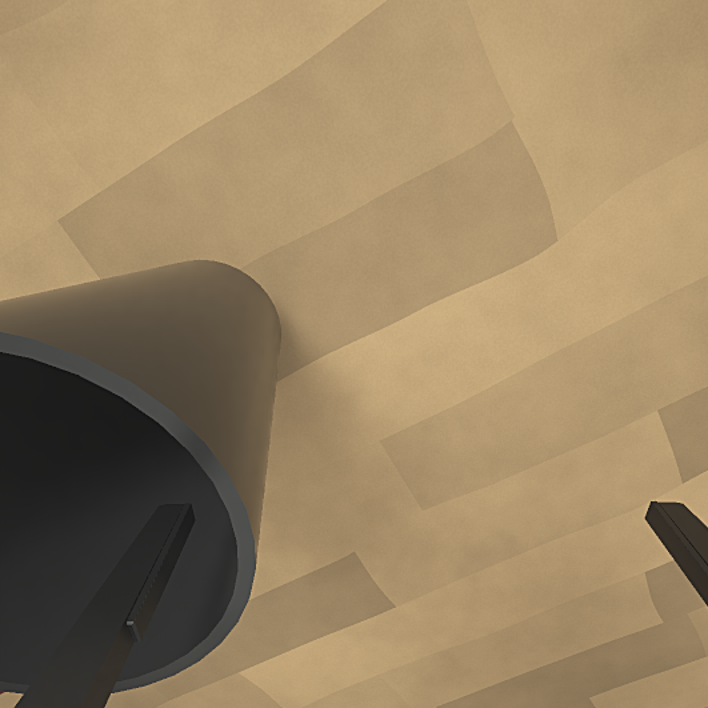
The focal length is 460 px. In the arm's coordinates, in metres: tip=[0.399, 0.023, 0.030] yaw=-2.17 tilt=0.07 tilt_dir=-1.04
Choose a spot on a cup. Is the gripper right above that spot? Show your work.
Cup: pixel (127, 462)
Spot straight below the gripper: (386, 332)
Error right in the picture ≈ -0.084 m
Error up in the picture ≈ -0.023 m
Picture right, in the arm's axes = (cos(yaw), sin(yaw)) = (cos(-2.17), sin(-2.17)) = (-0.564, -0.826)
Picture up, in the arm's axes = (-sin(yaw), cos(yaw)) = (0.826, -0.564)
Move = error right · picture right + error up · picture up = -0.084 · (-0.564, -0.826) + (-0.023) · (0.826, -0.564) = (0.028, 0.082) m
Goal = tip + move = (0.399, 0.023) + (0.028, 0.082) = (0.427, 0.105) m
Distance to move = √(0.028² + 0.082²) = 0.087 m
Lined up (within 0.02 m)? 0.087 ≥ 0.02, so no
